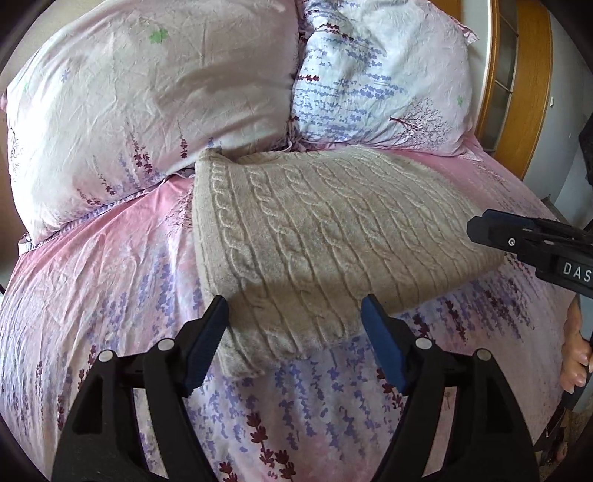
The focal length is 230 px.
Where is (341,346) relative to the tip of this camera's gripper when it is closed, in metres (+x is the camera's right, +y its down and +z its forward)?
(0.032, 0.035, 0.009)

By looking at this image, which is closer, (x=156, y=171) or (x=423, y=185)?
(x=423, y=185)

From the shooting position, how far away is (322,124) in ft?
0.950

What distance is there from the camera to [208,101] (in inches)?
8.33

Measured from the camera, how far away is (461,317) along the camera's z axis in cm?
14.6

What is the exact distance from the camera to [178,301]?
0.518 ft

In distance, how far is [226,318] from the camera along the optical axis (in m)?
0.108

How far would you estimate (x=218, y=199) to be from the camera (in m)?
0.158

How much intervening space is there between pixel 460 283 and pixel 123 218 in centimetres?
35.8

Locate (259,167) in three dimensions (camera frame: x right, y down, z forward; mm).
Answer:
(-32, -66, 192)

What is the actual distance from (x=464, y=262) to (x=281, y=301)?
13.7 centimetres

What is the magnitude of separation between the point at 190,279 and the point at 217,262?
5.6cm

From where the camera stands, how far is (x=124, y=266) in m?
0.183

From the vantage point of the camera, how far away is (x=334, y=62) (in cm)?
23.0

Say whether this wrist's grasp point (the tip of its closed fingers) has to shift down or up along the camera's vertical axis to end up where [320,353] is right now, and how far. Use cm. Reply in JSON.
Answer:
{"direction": "down", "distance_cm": 3.8}

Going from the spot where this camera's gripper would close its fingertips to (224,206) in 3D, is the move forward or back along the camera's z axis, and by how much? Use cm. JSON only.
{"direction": "forward", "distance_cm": 2.3}

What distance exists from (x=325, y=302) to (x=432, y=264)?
79 mm

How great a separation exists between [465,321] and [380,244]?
0.350 ft

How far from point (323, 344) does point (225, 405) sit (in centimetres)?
7.0

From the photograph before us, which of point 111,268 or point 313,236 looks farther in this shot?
point 111,268

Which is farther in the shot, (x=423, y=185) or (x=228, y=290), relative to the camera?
(x=423, y=185)

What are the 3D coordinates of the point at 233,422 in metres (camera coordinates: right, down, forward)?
(-0.036, 0.104, 0.098)

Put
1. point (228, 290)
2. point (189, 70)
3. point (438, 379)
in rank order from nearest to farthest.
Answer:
point (438, 379) → point (228, 290) → point (189, 70)

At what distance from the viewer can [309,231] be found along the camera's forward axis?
0.140 metres

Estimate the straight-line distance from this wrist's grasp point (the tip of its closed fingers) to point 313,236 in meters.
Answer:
0.041

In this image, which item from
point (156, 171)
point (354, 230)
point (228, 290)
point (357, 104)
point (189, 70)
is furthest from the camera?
point (357, 104)

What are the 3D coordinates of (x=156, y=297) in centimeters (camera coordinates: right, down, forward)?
(-11.5, 4.6, 16.1)
